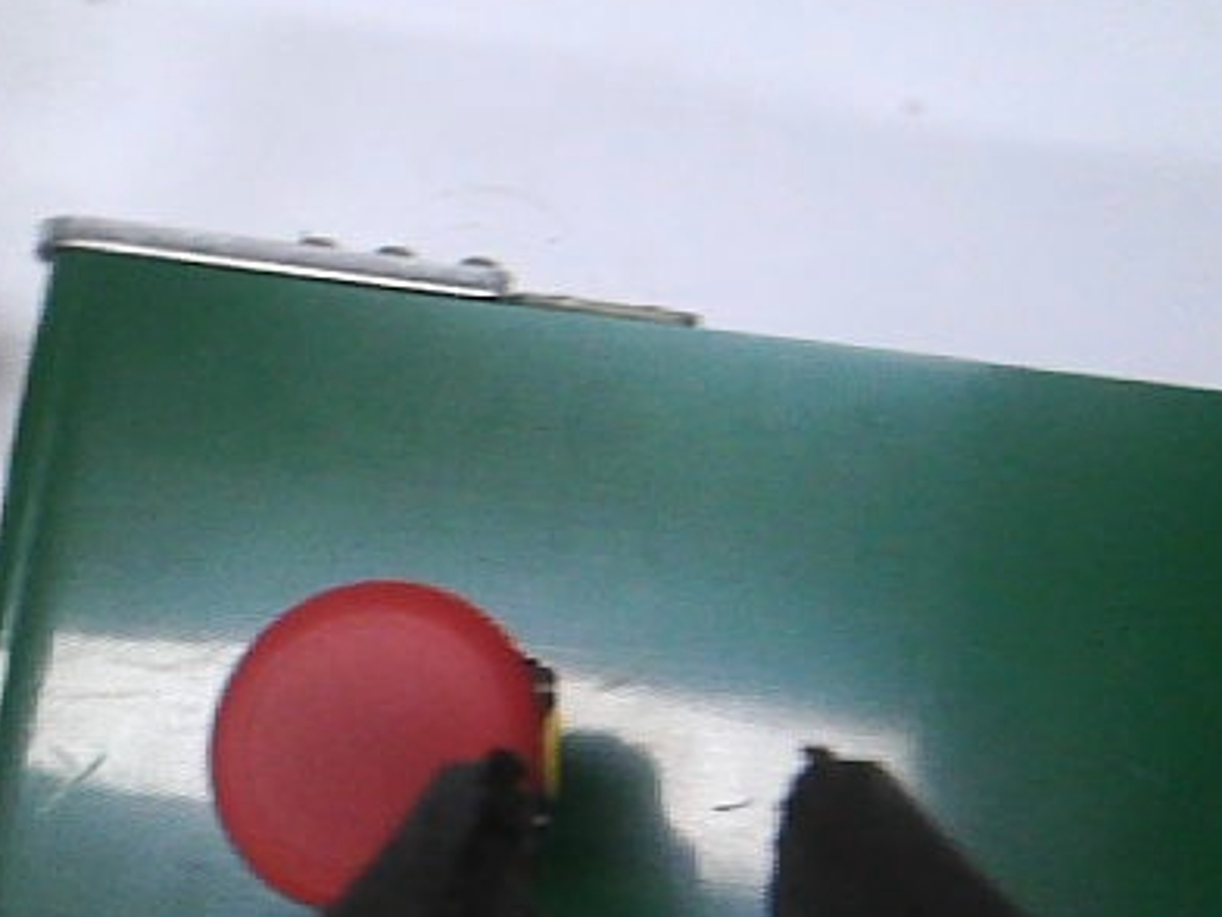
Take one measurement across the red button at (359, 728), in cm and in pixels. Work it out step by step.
Physical size ≈ 3.2 cm
Endpoints: (221, 809), (509, 641)
Apparent size = sqrt((509 - 221)^2 + (809 - 641)^2) = 333 px
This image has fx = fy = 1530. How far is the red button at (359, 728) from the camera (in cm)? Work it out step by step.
Depth = focal length * physical size / apparent size = 1530 * 3.2 / 333 = 14.7 cm
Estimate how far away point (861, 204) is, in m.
0.344
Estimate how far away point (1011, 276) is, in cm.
34.3
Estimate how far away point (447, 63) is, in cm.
34.3
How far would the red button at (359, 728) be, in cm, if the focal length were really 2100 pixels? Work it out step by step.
Depth = focal length * physical size / apparent size = 2100 * 3.2 / 333 = 20.2 cm
